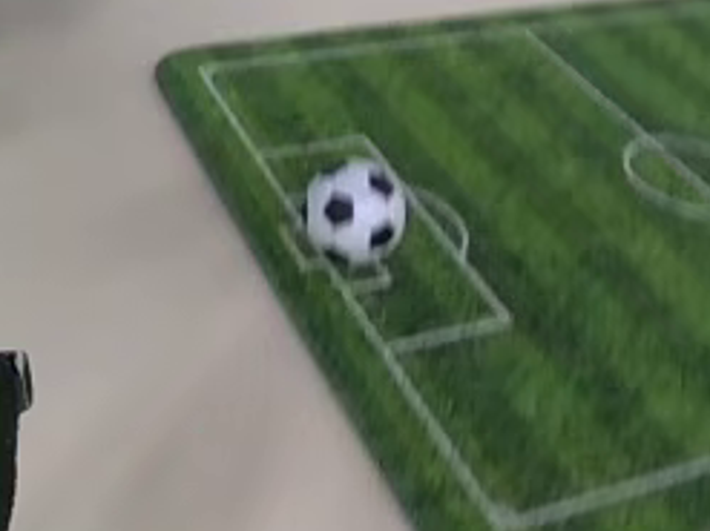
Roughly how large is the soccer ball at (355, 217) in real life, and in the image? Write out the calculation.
True size ≈ 2.2 cm
Endpoints: (355, 162), (355, 265)
Size in the image = 265 − 162 = 103 px
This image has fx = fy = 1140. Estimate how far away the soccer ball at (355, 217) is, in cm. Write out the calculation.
Depth = focal length × true size ÷ size in the image = 1140 × 2.2 ÷ 103 = 24.3 cm
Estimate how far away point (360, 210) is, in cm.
23.9
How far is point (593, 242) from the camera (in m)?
0.262
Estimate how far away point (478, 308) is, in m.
0.240
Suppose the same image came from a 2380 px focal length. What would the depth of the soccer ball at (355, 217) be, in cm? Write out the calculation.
Depth = focal length × true size ÷ size in the image = 2380 × 2.2 ÷ 103 = 50.8 cm
